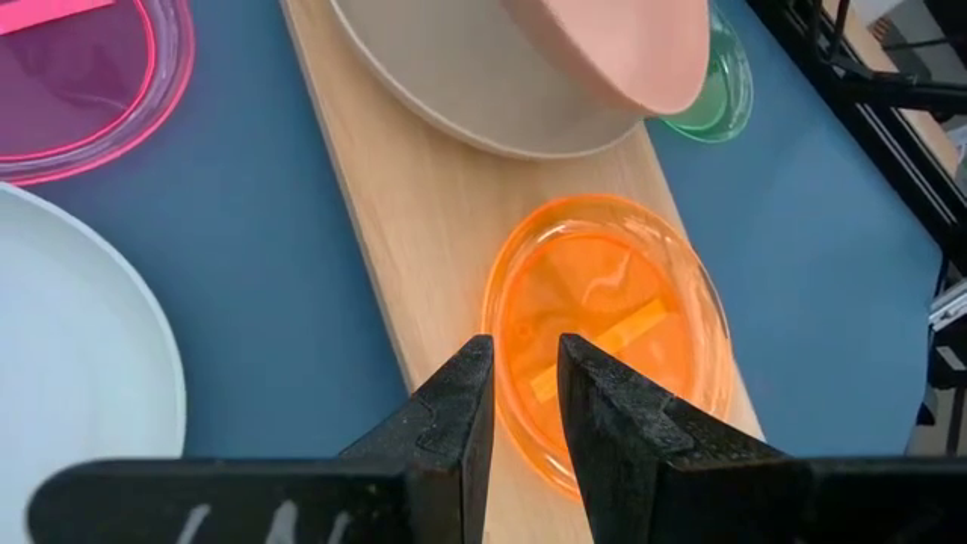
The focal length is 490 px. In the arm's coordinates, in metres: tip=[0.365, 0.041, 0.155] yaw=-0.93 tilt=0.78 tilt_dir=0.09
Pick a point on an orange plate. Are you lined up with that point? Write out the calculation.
Orange plate: pixel (606, 327)
Going straight down, the gripper lands at: (369, 396)
Offset right in the image ≈ 0.114 m
Offset up in the image ≈ 0.036 m
Image right, in the arm's axes = (cos(yaw), sin(yaw)) = (cos(-0.93), sin(-0.93)) = (0.598, -0.802)
Image up, in the arm's axes = (-sin(yaw), cos(yaw)) = (0.802, 0.598)
Move = offset right × image right + offset up × image up = 0.114 × (0.598, -0.802) + 0.036 × (0.802, 0.598) = (0.097, -0.070) m
New position = tip + move = (0.365, 0.041) + (0.097, -0.070) = (0.462, -0.029) m
Distance to move = √(0.097² + (-0.070)²) = 0.120 m
Lined up (within 0.02 m)? 0.120 ≥ 0.02, so no
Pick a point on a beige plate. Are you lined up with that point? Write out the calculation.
Beige plate: pixel (452, 91)
Going straight down, the gripper lands at: (369, 396)
Offset right in the image ≈ 0.013 m
Offset up in the image ≈ 0.133 m
Image right, in the arm's axes = (cos(yaw), sin(yaw)) = (cos(-0.93), sin(-0.93)) = (0.598, -0.802)
Image up, in the arm's axes = (-sin(yaw), cos(yaw)) = (0.802, 0.598)
Move = offset right × image right + offset up × image up = 0.013 × (0.598, -0.802) + 0.133 × (0.802, 0.598) = (0.114, 0.069) m
New position = tip + move = (0.365, 0.041) + (0.114, 0.069) = (0.479, 0.110) m
Distance to move = √(0.114² + 0.069²) = 0.133 m
Lined up (within 0.02 m)? 0.133 ≥ 0.02, so no
